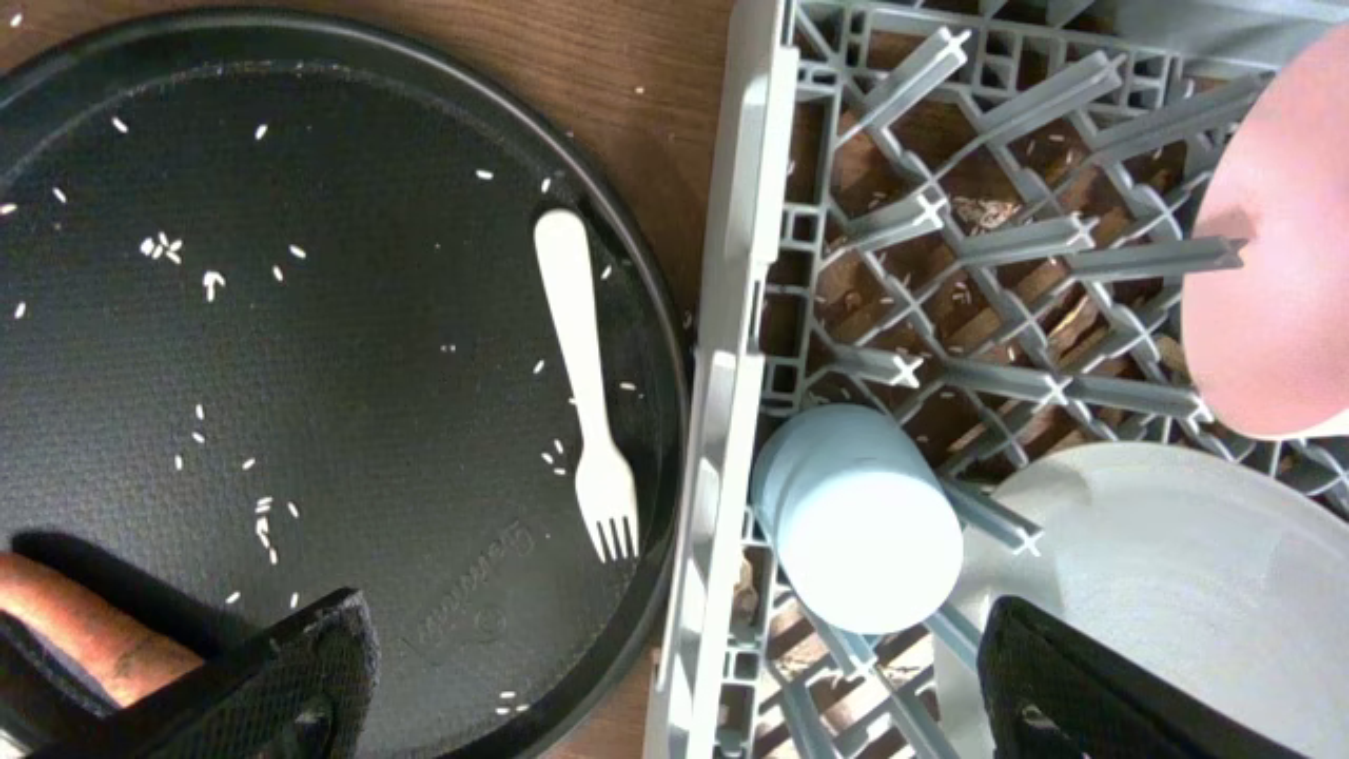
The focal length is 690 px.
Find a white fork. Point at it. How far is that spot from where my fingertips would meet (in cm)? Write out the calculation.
Where the fingertips would meet: pixel (667, 629), depth: about 9.5 cm
White fork: pixel (605, 492), depth: about 31.3 cm
Ahead = object depth - fingertip depth = 31.3 - 9.5 = 21.8 cm
Right of the fingertips: about -2.8 cm
Down from the fingertips: about 1.7 cm
Straight-line distance = sqrt(ahead^2 + right^2 + down^2) = sqrt(21.8^2 + (-2.8)^2 + 1.7^2) = 22.0 cm
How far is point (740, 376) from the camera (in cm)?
21.9
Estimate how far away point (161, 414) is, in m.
0.307
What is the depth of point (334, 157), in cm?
29.9
